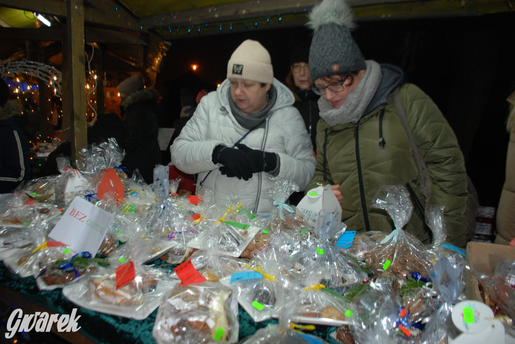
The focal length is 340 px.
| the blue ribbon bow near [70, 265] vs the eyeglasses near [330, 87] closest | the blue ribbon bow |
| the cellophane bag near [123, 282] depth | 92.0 centimeters |
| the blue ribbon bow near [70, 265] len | 9.5 centimeters |
